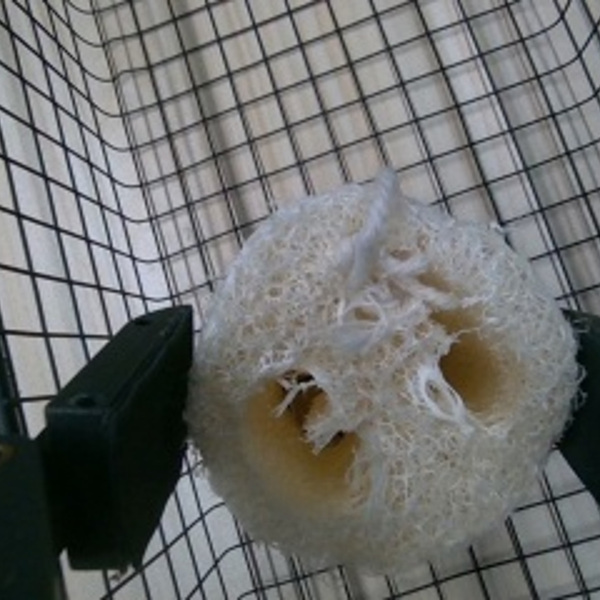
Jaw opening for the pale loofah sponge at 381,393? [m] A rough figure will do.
0.05 meters
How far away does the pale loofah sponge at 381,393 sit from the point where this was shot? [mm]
71 millimeters
